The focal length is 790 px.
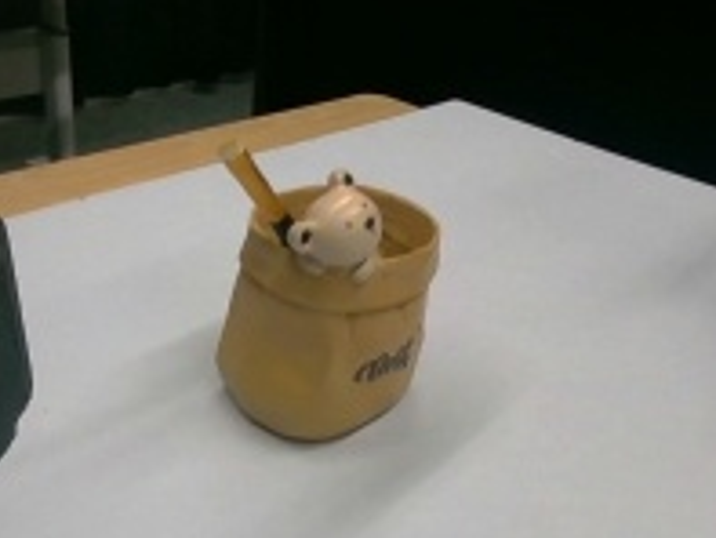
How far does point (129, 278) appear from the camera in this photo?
0.40 meters

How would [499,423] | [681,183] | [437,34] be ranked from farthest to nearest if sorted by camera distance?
[437,34]
[681,183]
[499,423]

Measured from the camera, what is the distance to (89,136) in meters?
2.15

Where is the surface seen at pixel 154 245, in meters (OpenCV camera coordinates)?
(-0.111, -0.013, 0.431)

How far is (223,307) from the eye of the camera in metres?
0.38

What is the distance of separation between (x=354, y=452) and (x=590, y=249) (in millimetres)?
256

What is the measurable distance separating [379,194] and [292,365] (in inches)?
3.43

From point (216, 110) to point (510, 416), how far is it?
2254 mm

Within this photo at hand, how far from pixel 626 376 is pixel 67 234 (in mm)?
300

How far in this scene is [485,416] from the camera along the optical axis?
1.103ft

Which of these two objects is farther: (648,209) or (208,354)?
(648,209)

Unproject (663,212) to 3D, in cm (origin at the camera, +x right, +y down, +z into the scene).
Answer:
(21.8, -4.0, 56.4)

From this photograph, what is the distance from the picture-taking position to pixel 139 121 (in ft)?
7.53

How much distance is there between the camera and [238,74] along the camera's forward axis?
2.60m

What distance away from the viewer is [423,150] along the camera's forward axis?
0.62 metres

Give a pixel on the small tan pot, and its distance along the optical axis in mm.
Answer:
(328, 325), 280 mm

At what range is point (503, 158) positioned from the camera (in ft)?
2.06

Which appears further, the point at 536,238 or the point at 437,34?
the point at 437,34
